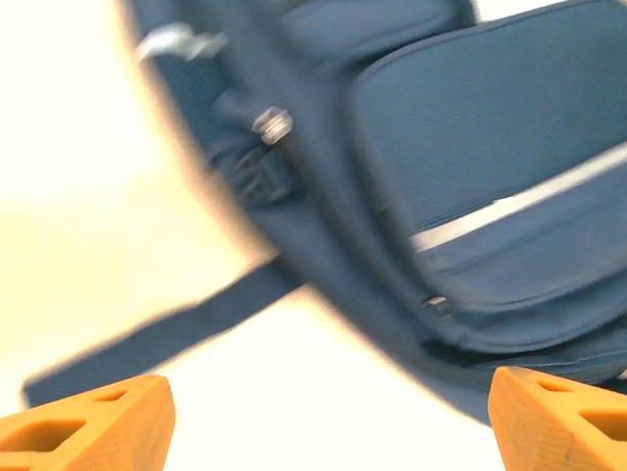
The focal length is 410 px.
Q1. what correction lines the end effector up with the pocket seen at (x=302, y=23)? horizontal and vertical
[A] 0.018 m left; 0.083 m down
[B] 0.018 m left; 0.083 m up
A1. B

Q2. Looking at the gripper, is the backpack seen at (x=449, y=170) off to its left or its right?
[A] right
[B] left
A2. A

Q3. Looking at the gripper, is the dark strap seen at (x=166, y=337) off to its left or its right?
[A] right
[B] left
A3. B

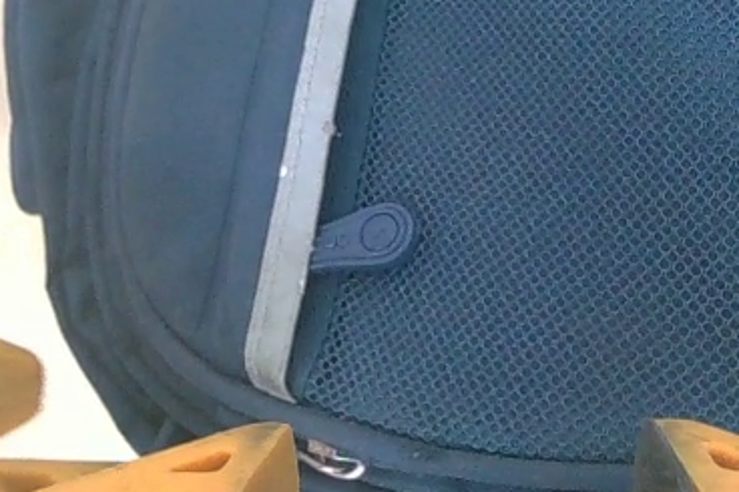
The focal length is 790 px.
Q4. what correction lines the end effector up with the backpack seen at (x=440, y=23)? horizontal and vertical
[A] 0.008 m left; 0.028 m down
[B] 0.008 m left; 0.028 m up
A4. B

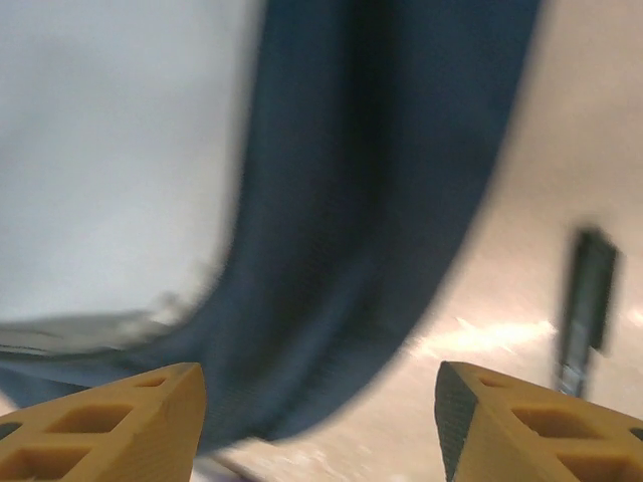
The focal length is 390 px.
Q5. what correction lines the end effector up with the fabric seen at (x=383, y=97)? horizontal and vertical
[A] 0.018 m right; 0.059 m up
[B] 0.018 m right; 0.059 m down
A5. A

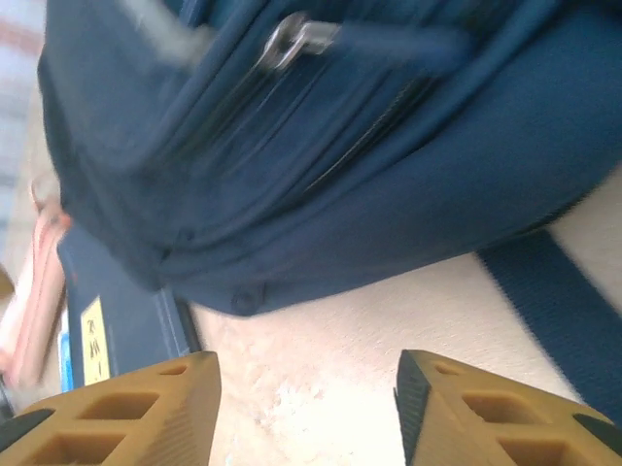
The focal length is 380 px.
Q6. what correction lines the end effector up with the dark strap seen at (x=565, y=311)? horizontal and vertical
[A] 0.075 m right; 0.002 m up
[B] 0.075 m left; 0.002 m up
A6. A

